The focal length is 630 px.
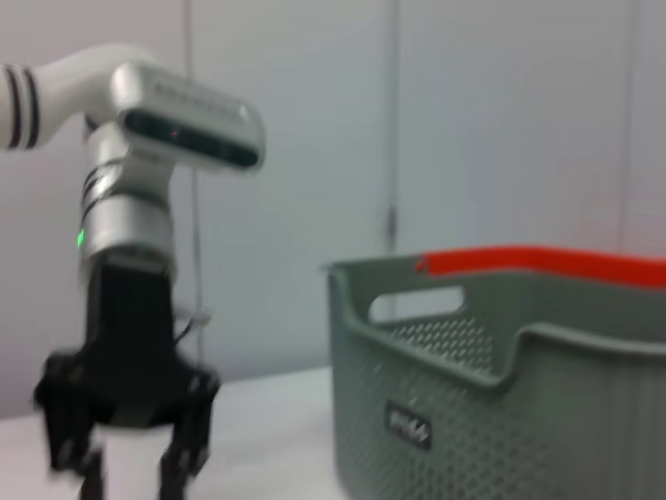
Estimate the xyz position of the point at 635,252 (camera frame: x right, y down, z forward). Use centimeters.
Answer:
(28.1, 0.0, 60.4)

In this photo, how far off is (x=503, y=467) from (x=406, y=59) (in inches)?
26.29

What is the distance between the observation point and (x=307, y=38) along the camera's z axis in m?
0.88

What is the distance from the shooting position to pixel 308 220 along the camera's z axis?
36.33 inches

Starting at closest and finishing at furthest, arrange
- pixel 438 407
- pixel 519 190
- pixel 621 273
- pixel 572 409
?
pixel 572 409 → pixel 438 407 → pixel 621 273 → pixel 519 190

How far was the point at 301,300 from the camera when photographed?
36.98 inches

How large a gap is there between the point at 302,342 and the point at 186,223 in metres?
0.25

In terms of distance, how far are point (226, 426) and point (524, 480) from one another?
44.9cm

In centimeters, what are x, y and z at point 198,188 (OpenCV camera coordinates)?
(-19.3, -8.8, 86.3)

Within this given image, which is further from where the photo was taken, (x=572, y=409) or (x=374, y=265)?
(x=374, y=265)

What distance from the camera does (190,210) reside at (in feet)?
2.84

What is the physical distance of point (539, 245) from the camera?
0.71 m

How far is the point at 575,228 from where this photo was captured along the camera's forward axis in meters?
0.67

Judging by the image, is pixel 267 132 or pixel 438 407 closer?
pixel 438 407

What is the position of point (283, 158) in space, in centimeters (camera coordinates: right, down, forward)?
(-7.9, -13.3, 89.5)

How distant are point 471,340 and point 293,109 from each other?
421 millimetres

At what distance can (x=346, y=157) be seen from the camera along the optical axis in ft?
3.03

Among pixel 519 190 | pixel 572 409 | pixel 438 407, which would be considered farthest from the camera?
pixel 519 190

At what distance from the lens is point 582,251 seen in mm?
611

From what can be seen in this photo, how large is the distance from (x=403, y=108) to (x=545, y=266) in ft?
1.21

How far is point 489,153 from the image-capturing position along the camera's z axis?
2.533 feet

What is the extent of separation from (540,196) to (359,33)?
1.212ft

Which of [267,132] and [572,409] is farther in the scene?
[267,132]
